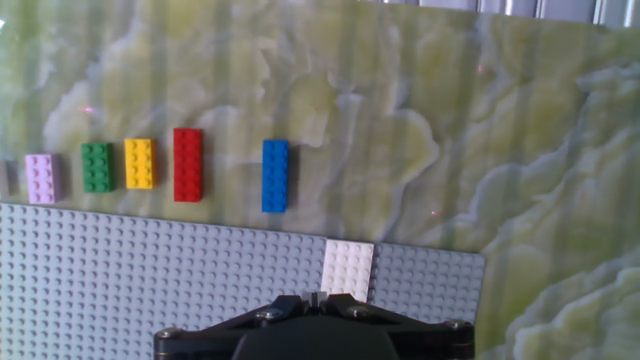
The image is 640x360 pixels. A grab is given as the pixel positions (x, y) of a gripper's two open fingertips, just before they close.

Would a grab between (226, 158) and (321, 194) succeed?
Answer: Yes

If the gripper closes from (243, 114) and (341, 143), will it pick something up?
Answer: No

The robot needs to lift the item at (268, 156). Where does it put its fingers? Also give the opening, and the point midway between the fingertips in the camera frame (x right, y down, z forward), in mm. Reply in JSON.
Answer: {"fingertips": [[247, 174], [304, 175]], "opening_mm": 38, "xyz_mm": [-32, 0, 302]}

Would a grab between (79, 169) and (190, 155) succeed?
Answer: No

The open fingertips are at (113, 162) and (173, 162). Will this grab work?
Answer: No

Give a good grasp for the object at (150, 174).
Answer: [[134, 215], [155, 108]]

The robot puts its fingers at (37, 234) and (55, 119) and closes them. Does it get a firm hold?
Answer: Yes

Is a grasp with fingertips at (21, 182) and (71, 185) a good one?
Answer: Yes

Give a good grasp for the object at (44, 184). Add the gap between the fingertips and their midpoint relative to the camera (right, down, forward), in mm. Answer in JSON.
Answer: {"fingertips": [[16, 177], [76, 177]], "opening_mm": 38, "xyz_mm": [-181, 1, 297]}

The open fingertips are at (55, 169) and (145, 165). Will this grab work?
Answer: No

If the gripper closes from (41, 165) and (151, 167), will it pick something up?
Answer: No

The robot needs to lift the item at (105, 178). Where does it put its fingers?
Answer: [[99, 201], [105, 132]]

